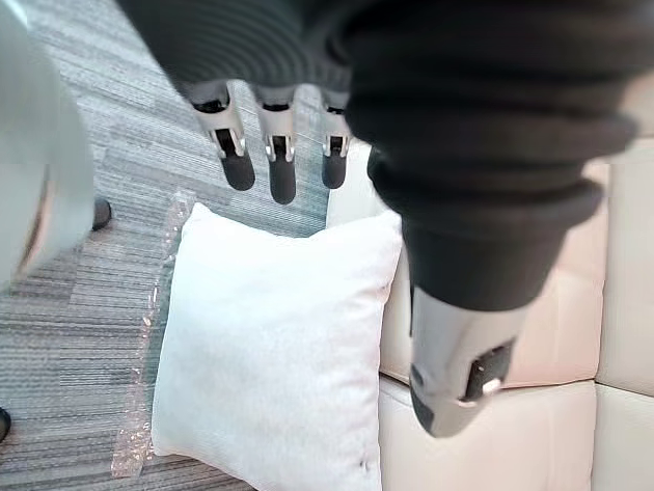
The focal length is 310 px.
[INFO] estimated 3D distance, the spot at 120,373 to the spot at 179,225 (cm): 27.6
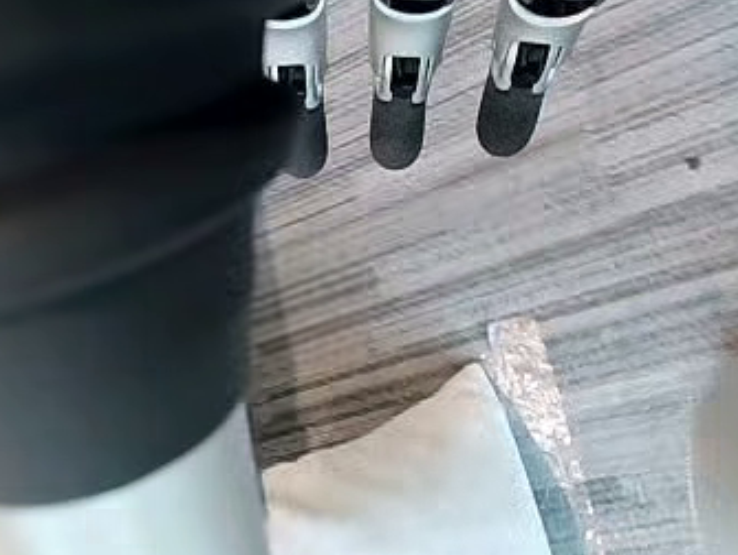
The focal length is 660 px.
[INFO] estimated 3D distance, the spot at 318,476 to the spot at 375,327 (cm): 24.8
